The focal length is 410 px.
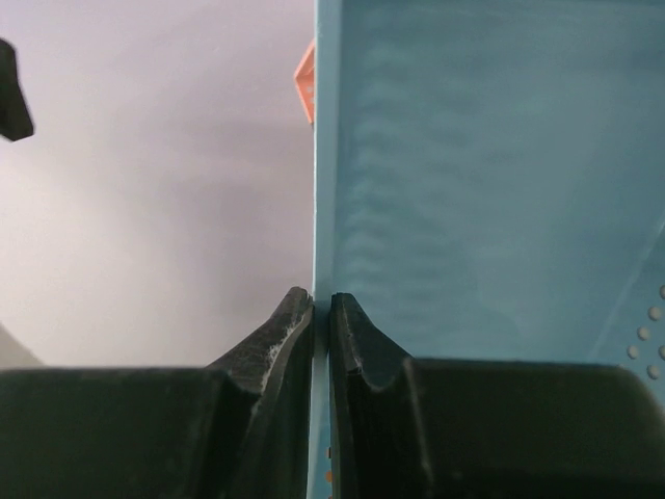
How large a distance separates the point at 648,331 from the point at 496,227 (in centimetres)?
10.8

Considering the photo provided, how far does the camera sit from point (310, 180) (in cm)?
73.7

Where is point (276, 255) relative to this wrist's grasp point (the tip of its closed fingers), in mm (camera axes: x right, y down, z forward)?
(-98, -2, 624)

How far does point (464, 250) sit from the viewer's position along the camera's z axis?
0.713 feet

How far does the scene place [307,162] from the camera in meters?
0.727

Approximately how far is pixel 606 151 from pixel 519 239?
5.6 centimetres

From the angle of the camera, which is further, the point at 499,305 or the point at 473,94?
the point at 499,305

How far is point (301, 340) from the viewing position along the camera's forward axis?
0.329 feet

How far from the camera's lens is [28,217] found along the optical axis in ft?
2.370

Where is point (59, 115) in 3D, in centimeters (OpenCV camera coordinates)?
(-44.8, -21.6, 66.9)

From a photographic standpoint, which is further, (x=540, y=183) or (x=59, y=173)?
(x=59, y=173)

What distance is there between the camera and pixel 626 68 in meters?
0.173

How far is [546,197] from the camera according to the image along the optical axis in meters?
0.201

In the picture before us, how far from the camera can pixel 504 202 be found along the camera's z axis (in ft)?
0.669

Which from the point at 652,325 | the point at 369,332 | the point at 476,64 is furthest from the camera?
the point at 652,325

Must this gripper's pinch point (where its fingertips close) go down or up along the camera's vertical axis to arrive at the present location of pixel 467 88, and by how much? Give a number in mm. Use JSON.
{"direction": "up", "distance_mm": 88}

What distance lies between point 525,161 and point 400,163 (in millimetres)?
59

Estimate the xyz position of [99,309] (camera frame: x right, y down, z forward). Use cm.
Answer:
(-44.8, 12.2, 78.6)

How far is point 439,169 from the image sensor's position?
197mm

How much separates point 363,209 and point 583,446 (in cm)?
18.2

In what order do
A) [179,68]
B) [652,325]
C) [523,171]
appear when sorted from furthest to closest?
[179,68], [652,325], [523,171]

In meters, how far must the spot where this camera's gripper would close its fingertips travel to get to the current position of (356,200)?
0.072

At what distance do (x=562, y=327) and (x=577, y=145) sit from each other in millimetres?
112

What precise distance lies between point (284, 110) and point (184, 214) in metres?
0.257

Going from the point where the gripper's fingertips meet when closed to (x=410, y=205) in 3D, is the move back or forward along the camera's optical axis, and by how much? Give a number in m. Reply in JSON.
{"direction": "forward", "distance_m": 0.057}

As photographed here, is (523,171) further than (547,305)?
No

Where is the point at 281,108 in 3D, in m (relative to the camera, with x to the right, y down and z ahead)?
(-0.083, -0.235, 0.695)
